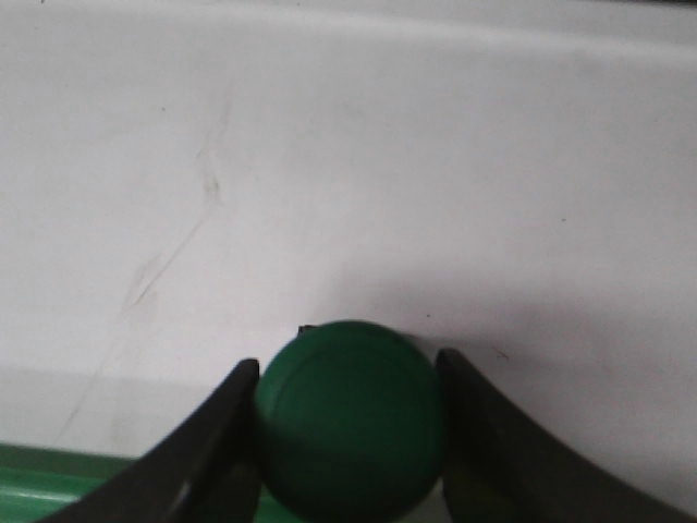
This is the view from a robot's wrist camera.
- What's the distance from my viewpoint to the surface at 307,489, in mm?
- 89 millimeters
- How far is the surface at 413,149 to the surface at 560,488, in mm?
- 140 millimeters
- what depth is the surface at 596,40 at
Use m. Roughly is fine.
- 0.20 meters
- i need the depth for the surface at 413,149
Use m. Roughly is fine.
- 0.19 meters
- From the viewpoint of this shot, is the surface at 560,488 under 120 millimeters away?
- Yes
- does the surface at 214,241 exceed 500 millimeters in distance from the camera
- No
